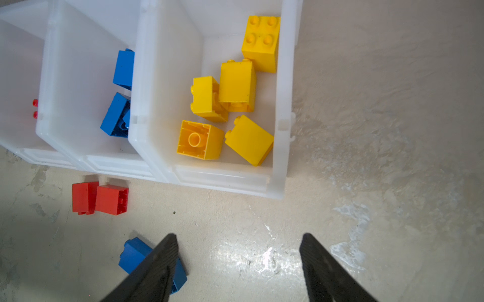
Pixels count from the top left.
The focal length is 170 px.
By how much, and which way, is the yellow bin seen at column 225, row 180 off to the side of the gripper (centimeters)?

left: 1.1 cm

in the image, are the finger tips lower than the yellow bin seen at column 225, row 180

yes

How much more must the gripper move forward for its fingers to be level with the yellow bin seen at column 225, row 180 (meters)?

about 0.070 m

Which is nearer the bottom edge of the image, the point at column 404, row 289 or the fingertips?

the point at column 404, row 289

